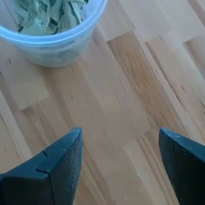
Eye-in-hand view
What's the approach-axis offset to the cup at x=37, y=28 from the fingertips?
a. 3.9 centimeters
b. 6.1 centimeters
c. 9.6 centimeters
b
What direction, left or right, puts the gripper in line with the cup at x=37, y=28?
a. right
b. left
b
